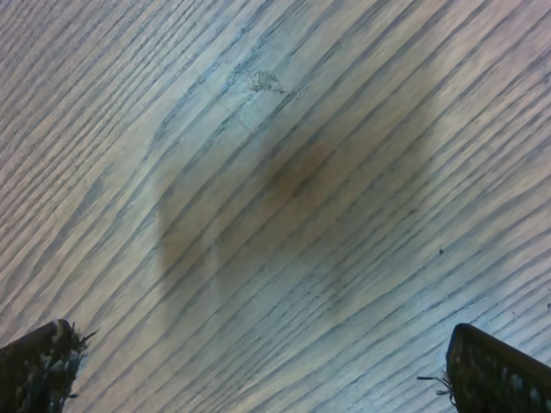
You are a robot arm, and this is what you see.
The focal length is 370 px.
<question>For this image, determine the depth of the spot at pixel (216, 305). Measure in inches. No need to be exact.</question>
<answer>Depth: 7 in.</answer>
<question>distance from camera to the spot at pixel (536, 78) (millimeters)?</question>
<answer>About 146 mm.</answer>
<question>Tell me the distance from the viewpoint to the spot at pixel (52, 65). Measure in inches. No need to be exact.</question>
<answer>The depth is 6 in.</answer>
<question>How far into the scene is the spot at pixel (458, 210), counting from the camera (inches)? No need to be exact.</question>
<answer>About 6 in.</answer>
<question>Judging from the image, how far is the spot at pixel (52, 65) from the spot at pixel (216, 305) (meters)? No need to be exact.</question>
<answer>approx 0.13 m</answer>
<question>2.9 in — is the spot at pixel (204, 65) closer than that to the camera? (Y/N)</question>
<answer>N.</answer>
